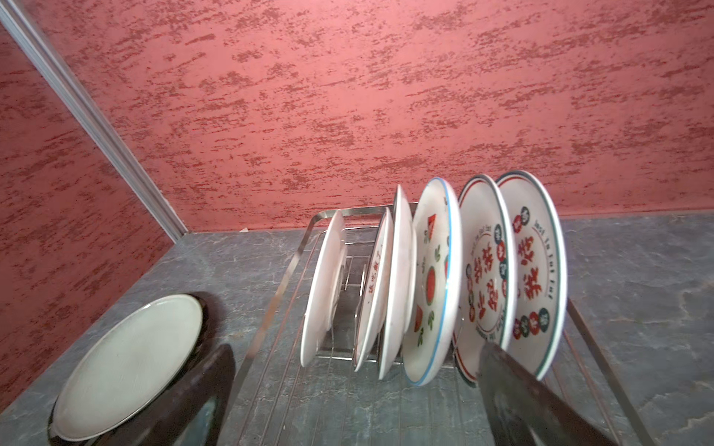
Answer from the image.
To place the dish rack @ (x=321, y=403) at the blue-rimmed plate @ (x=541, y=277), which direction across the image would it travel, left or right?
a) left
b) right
b

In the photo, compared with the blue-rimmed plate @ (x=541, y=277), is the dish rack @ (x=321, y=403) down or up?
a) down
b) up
a

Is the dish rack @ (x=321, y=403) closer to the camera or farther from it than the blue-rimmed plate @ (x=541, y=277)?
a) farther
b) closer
a

